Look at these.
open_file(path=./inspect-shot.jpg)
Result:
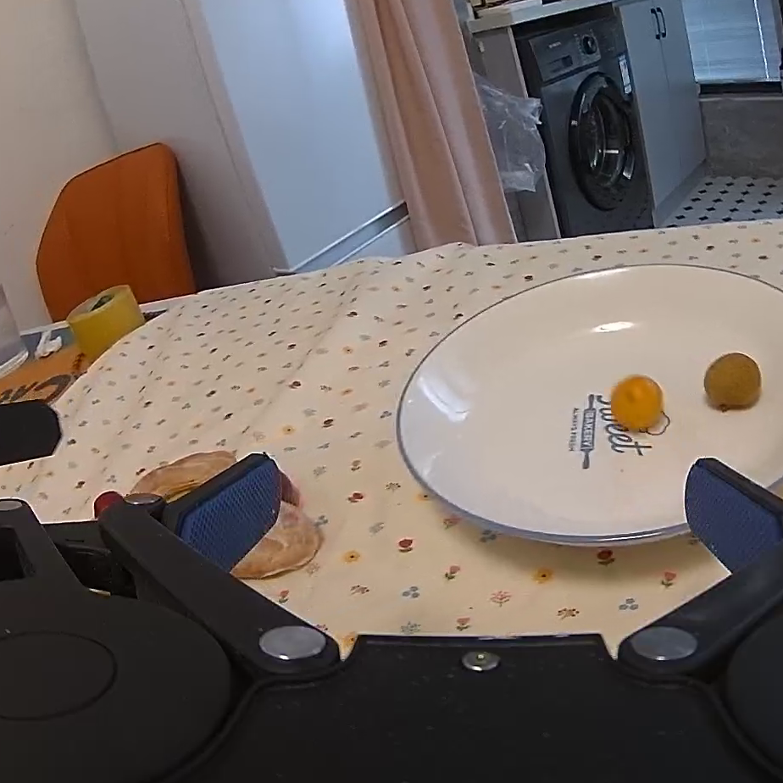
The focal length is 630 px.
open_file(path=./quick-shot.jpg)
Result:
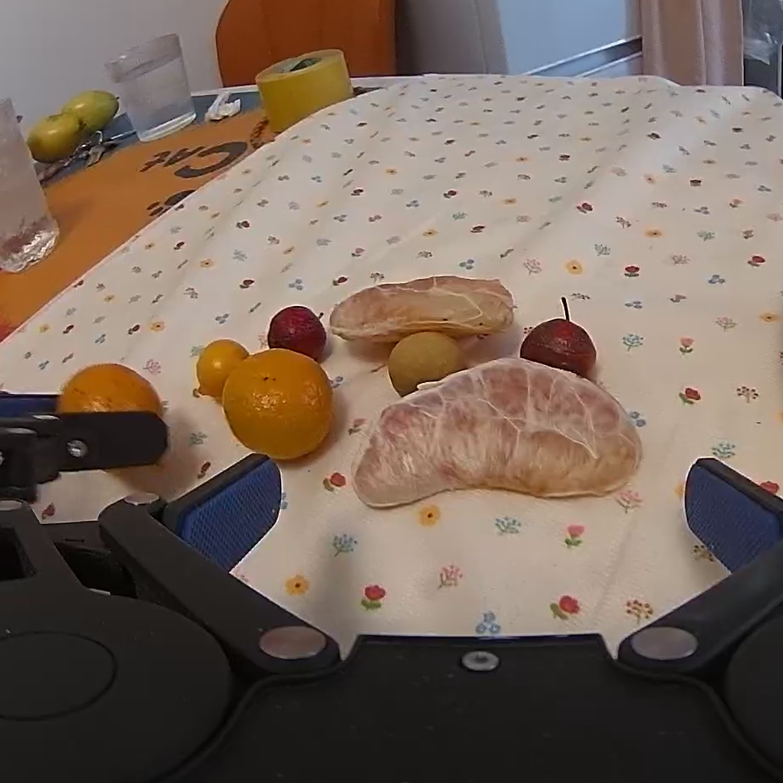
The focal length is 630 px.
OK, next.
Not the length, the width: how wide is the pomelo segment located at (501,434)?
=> around 1.7 inches
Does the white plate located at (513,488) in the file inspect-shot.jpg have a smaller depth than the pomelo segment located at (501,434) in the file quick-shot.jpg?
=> no
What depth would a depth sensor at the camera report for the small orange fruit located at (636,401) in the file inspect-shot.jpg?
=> around 11.3 inches
